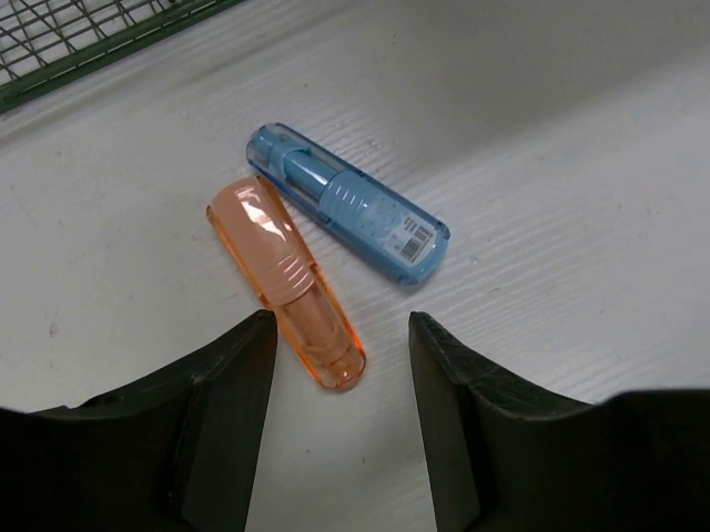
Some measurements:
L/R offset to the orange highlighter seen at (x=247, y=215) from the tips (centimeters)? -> 3.4 cm left
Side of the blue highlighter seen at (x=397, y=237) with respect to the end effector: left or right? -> right
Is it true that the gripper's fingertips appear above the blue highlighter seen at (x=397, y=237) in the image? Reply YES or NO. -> NO
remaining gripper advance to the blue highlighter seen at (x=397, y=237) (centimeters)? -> 2.6 cm
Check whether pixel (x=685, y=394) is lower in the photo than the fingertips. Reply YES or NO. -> YES
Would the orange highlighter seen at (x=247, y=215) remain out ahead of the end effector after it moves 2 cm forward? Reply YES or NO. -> YES
